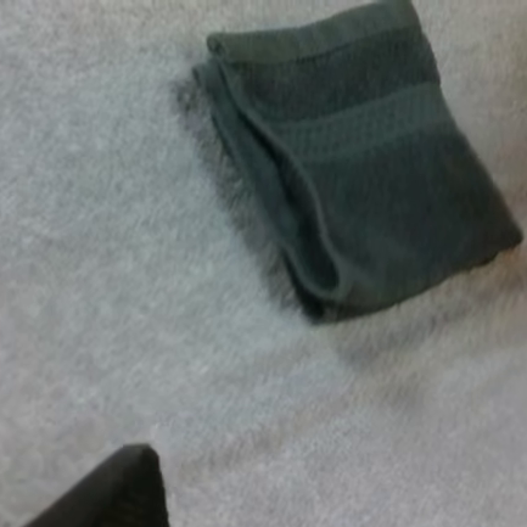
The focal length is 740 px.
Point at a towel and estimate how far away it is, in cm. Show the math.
Pixel: (381, 203)
Endpoints: (296, 28), (421, 290)
Apparent size = √((421 − 296)² + (290 − 28)²) = 290 px
Physical size ≈ 15.3 cm
Depth = focal length × physical size / apparent size = 740 × 15.3 / 290 = 39.0 cm
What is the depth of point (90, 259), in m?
0.317
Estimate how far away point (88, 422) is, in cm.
29.5
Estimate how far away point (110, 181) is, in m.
0.333
